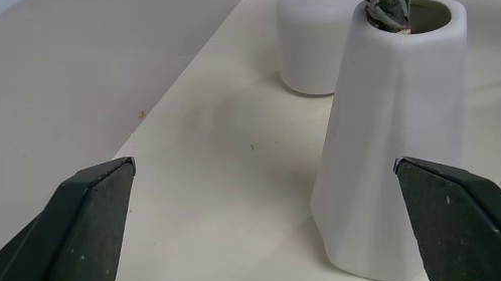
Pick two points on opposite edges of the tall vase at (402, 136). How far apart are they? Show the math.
Physical size ≈ 5.5 cm
Opposite edges: (329, 120), (461, 150)
Apparent size = sqrt((461 - 329)^2 + (150 - 120)^2) = 135 px
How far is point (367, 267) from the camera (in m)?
0.202
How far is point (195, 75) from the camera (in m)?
0.390
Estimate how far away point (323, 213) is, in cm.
19.9
